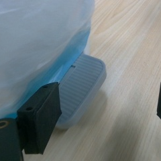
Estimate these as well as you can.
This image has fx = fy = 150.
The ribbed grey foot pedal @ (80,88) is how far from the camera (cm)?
12.6
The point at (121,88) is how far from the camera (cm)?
15.0
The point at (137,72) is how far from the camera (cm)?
15.7
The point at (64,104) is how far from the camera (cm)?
12.0
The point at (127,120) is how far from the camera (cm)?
12.9
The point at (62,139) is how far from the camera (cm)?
13.1
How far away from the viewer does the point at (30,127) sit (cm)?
6.9
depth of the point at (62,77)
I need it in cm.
13.4
